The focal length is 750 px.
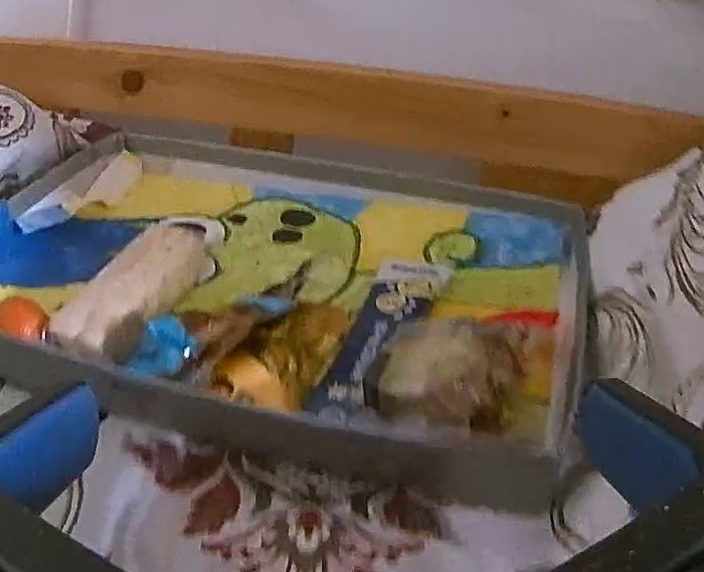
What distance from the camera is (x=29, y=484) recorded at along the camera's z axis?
10.3cm

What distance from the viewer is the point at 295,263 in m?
0.458

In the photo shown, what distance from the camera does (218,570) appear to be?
0.276 m

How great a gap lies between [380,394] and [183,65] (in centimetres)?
33.6

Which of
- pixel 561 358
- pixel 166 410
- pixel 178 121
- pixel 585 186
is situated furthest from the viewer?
pixel 178 121

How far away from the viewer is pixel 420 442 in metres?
0.284

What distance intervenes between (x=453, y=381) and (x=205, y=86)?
13.17 inches

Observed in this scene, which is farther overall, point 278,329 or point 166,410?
point 278,329

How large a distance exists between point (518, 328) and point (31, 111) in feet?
1.253

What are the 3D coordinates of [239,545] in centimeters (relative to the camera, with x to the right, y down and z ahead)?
(-4.4, 10.3, 28.3)

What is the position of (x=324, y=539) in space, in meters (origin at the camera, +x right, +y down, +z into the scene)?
(-0.010, 0.098, 0.280)

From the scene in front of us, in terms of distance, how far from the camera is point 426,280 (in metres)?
0.424

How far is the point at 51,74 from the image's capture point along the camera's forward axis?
0.550 metres

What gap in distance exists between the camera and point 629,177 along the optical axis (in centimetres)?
49.7

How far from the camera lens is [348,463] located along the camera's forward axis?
30.2cm

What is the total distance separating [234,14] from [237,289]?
0.883 ft

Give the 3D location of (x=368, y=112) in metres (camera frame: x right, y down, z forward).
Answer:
(0.012, -0.122, 0.521)

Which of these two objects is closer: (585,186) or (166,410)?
(166,410)

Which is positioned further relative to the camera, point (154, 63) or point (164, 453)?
point (154, 63)

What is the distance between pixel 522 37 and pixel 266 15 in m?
0.206

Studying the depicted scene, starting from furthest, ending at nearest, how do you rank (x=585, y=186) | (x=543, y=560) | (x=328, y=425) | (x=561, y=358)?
(x=585, y=186) > (x=561, y=358) > (x=328, y=425) > (x=543, y=560)

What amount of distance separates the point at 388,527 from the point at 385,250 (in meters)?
0.226

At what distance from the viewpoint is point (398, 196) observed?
51.2cm
